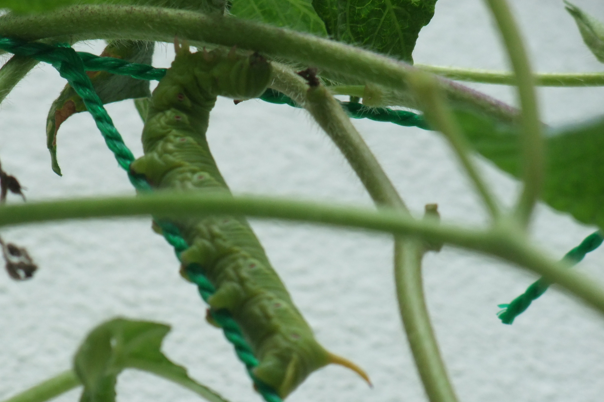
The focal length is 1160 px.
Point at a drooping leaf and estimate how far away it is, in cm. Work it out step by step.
Location: (102, 88)
Endpoints: (45, 138), (154, 43)
Span in the image = √((154 − 45)² + (138 − 43)²) = 145 px
Actual span ≈ 3.0 cm
Depth = focal length × actual span / span in the image = 1160 × 3.0 / 145 = 24.0 cm
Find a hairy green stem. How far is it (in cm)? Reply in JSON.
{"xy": [229, 38], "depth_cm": 21.0}
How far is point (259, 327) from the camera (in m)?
0.207
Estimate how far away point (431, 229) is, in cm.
13.9
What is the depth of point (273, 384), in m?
0.197
